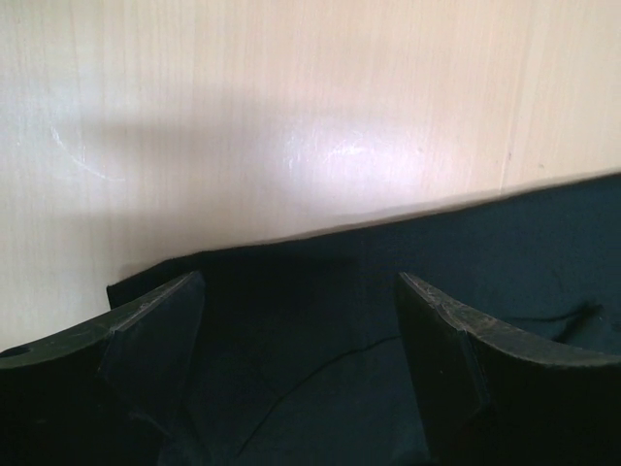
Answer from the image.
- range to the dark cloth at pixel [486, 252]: 19.5 centimeters
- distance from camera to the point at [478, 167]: 19.0 centimeters
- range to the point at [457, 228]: 18.7 centimeters
